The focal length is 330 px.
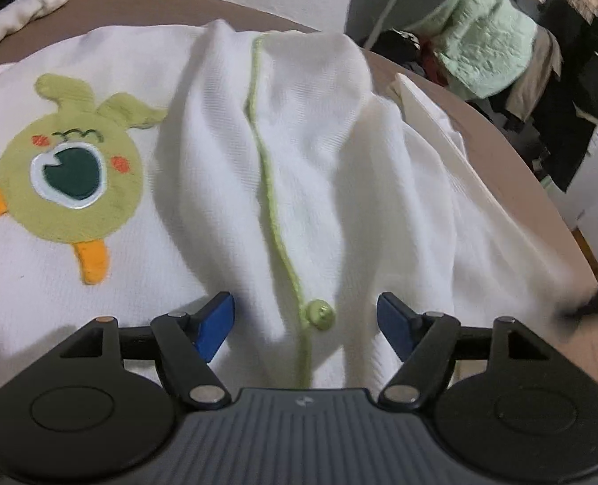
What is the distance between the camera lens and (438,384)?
6.8 centimetres

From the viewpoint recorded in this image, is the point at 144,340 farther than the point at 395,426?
Yes

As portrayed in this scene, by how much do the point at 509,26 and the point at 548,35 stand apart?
0.807ft

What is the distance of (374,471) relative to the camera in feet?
0.149

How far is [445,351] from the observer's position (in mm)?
80

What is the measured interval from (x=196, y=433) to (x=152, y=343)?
0.145ft

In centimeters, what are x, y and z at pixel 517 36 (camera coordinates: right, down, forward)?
(78.7, -73.6, 81.9)

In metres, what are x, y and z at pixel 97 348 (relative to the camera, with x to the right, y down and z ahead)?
(-0.061, 0.033, 0.084)

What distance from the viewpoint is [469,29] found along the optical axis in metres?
0.856

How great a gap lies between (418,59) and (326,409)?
4.027 ft

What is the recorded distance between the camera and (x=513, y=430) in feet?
0.154

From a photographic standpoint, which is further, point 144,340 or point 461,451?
point 144,340

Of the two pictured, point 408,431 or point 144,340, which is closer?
point 408,431

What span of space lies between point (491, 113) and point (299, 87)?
50.64 inches

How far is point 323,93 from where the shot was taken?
0.757 feet

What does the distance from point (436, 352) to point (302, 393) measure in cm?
3.8

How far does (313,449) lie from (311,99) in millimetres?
228

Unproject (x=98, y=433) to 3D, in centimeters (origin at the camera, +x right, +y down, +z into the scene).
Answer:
(-3.9, 3.7, 4.8)

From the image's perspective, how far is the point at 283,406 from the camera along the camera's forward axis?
0.062 meters

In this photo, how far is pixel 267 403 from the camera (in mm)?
64

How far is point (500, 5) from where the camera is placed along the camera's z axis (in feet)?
2.489
